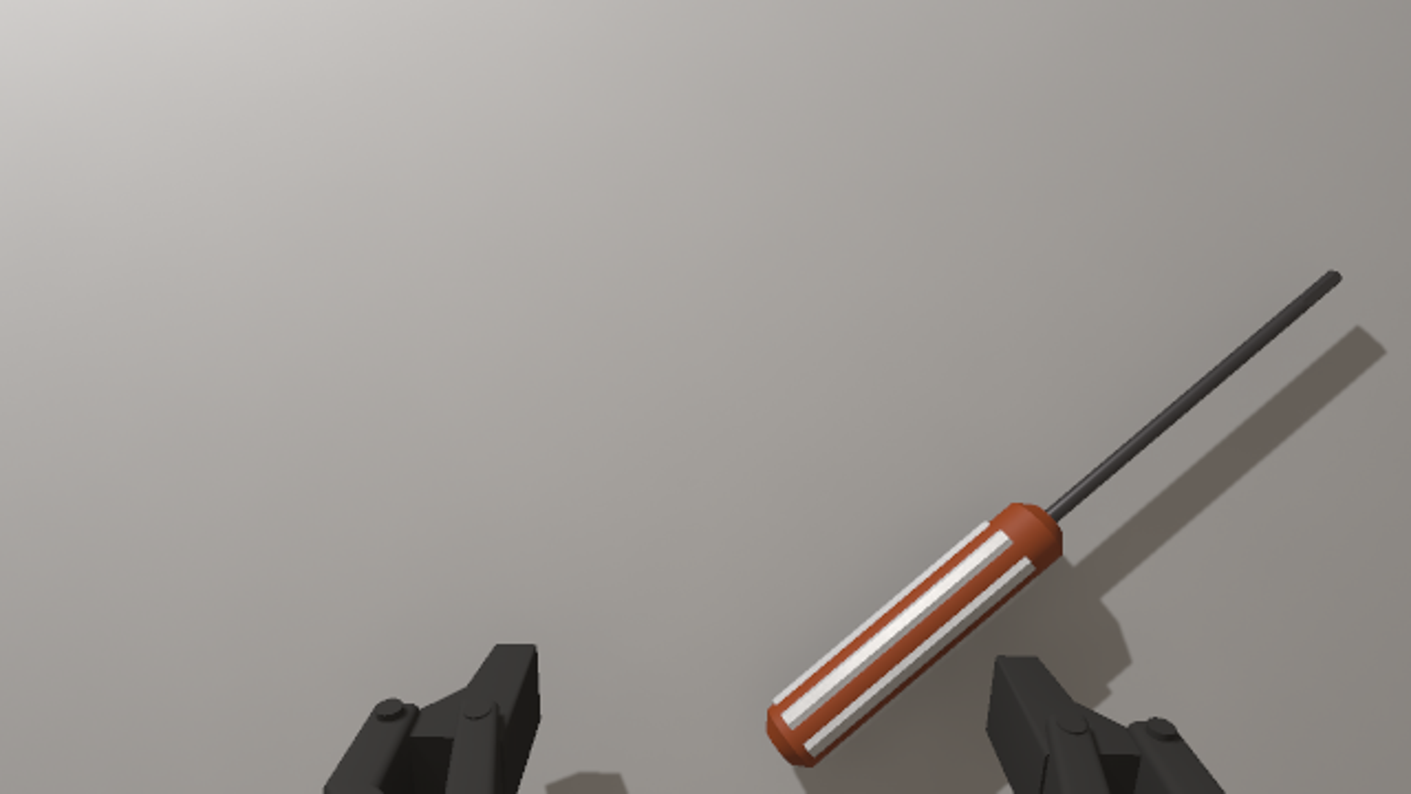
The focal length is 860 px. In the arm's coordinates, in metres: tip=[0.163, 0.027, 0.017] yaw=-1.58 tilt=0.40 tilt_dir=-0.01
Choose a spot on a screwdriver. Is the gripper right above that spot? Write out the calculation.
Screwdriver: at (964, 589)
Going straight down, the gripper lands at: (760, 676)
Offset right in the image ≈ 0.039 m
Offset up in the image ≈ 0.020 m
Image right, in the arm's axes = (cos(yaw), sin(yaw)) = (cos(-1.58), sin(-1.58)) = (-0.009, -1.000)
Image up, in the arm's axes = (-sin(yaw), cos(yaw)) = (1.000, -0.009)
Move = offset right × image right + offset up × image up = 0.039 × (-0.009, -1.000) + 0.020 × (1.000, -0.009) = (0.020, -0.039) m
Target = tip + move = (0.163, 0.027) + (0.020, -0.039) = (0.183, -0.012) m
Length of the move = √(0.020² + (-0.039)²) = 0.044 m
Lined up (within 0.02 m)? 0.044 ≥ 0.02, so no
